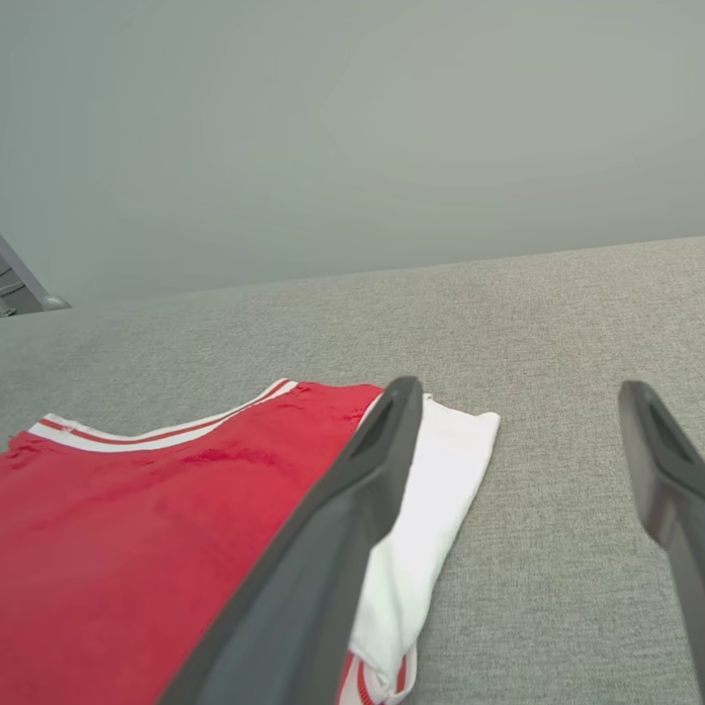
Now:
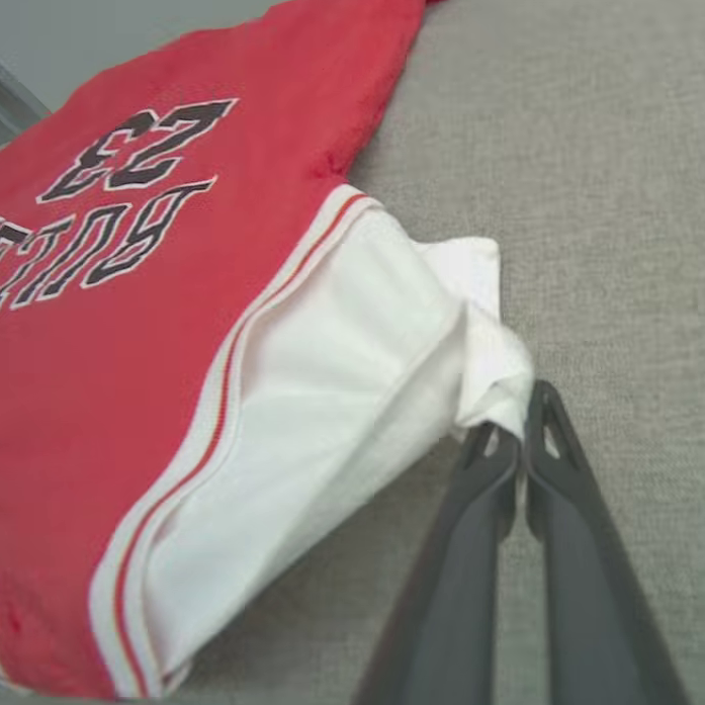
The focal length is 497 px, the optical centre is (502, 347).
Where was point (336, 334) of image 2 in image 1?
[381, 566]
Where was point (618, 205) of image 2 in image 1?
[579, 468]
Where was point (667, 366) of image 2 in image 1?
[619, 598]
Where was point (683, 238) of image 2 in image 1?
[624, 498]
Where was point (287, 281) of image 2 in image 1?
hidden
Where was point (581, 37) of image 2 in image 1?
[545, 327]
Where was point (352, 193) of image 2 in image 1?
hidden
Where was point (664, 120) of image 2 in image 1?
[606, 404]
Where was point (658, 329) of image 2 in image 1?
[612, 568]
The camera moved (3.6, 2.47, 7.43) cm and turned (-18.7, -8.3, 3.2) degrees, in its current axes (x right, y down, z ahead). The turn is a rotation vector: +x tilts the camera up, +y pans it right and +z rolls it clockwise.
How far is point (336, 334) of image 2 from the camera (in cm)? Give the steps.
Match in image 1: (381, 566)
Lens distortion: small
With the camera's turn undone = (381, 566) rotated by (18.7, 8.3, -3.2) degrees = (469, 392)
Disparity in x = 469 − 336 = 133 px
Pixels from centre = 469 − 502 = -33 px
Depth = (focal length × move right − pixels from centre × move ahead) ÷ disparity = (497 × 3.6 − (-33) × 7.43) ÷ 133 = (1789.2 − (-245.19)) ÷ 133 = 2034.39 ÷ 133 = 15.3 cm
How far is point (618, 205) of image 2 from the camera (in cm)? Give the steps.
Match in image 1: (579, 468)
Lens distortion: small
With the camera's turn undone = (579, 468) rotated by (18.7, 8.3, -3.2) degrees = (655, 298)
Disparity in y = 298 − 205 = 93 px
Pixels from centre = 298 − 347 = -49 px
Depth = (focal length × move down − pixels from centre × move ahead) ÷ disparity = (497 × 2.47 − (-49) × 7.43) ÷ 93 = (1227.59 − (-364.07)) ÷ 93 = 1591.66 ÷ 93 = 17.1 cm
